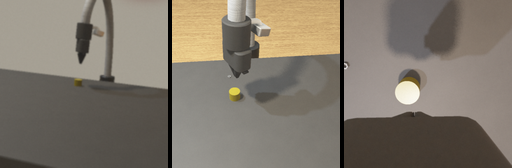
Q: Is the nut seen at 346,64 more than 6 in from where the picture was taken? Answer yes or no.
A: Yes.
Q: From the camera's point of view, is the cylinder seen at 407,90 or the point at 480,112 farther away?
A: point at 480,112
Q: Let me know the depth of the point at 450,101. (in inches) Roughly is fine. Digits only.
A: 10
